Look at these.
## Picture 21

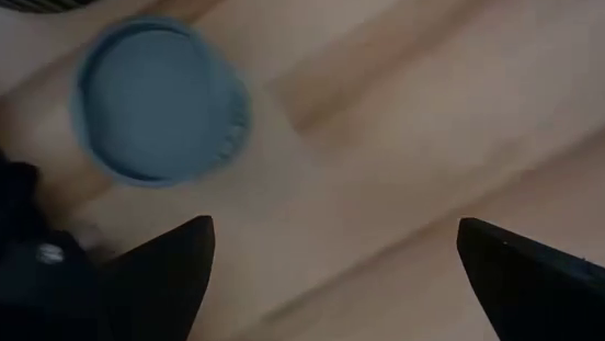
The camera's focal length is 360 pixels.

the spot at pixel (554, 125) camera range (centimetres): 16
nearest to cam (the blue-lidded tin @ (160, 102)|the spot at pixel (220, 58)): blue-lidded tin @ (160, 102)
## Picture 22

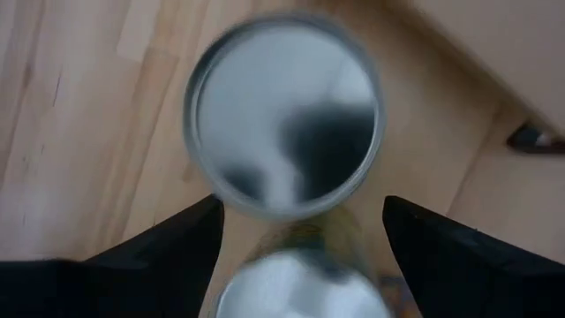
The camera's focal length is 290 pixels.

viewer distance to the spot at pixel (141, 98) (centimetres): 20
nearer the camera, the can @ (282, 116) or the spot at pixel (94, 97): can @ (282, 116)
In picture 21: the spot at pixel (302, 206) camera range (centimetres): 17
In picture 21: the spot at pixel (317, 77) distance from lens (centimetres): 16
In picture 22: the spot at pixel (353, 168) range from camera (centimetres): 9
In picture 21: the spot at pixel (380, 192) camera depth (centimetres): 17
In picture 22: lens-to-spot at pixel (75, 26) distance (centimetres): 20
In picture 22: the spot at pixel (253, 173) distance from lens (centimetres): 9
